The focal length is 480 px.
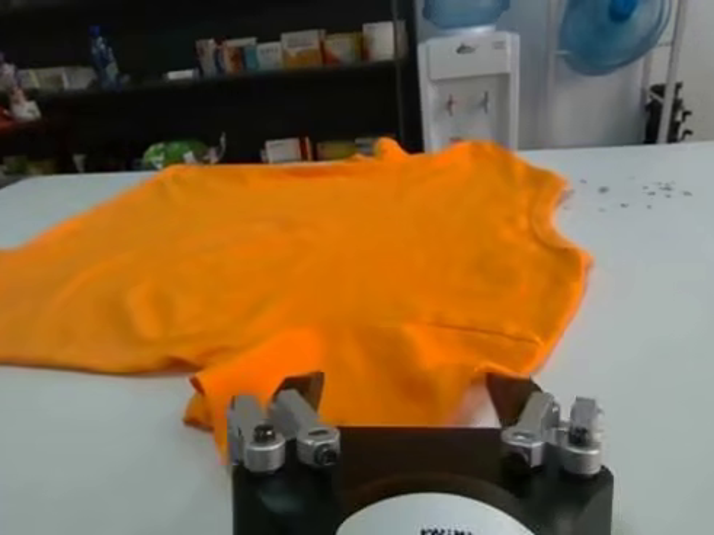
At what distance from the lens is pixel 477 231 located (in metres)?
0.398

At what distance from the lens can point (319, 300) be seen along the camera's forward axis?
33.3 centimetres

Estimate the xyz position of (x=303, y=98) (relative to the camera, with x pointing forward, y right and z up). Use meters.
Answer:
(1.908, -0.211, 0.673)

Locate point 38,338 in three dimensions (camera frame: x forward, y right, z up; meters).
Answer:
(0.343, -0.222, -0.049)

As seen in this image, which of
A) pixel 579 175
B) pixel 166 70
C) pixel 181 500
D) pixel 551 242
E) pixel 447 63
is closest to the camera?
pixel 181 500

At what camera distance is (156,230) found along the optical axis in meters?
0.512

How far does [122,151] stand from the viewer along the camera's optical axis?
2174 mm

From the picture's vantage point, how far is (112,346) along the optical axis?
318mm

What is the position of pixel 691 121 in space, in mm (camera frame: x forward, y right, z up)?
(1655, 1218, 532)

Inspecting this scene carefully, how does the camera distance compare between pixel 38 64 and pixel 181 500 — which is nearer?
pixel 181 500

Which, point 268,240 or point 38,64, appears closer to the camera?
point 268,240

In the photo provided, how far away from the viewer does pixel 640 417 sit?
0.207m

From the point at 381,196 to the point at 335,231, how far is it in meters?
0.090

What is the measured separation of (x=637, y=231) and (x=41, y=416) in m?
0.423

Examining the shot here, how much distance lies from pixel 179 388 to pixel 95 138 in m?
2.347

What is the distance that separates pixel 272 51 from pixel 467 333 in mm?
1775

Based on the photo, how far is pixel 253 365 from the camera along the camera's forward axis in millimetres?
271

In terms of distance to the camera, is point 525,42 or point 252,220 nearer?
point 252,220

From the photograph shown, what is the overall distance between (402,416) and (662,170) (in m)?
0.417

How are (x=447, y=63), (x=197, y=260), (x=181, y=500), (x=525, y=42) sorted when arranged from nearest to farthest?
(x=181, y=500) < (x=197, y=260) < (x=447, y=63) < (x=525, y=42)

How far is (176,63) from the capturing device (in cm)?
199.9

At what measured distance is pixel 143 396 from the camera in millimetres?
274

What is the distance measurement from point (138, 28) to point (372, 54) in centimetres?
104.4
